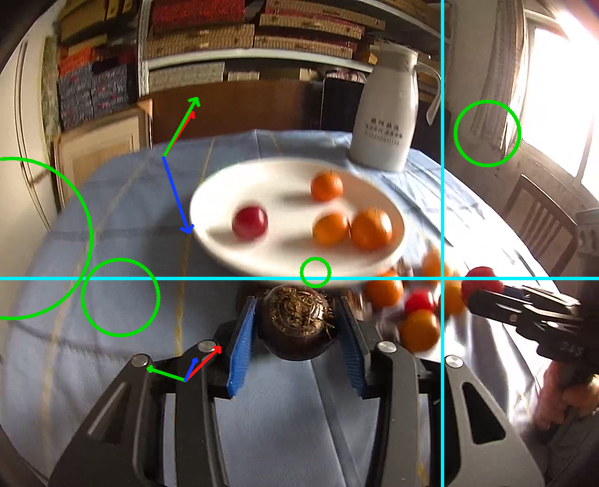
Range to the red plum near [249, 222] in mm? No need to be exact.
225 mm
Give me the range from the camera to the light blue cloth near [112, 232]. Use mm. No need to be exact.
242 mm
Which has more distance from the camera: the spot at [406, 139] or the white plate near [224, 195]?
the spot at [406, 139]
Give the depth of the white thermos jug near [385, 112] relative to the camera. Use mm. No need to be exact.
392 mm
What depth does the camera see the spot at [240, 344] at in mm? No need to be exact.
82 mm
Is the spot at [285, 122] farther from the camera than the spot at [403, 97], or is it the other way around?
the spot at [285, 122]
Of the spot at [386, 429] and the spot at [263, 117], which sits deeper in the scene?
the spot at [263, 117]
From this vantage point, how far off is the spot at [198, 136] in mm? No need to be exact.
984 mm
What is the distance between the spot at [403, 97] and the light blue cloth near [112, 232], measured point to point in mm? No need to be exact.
574 mm
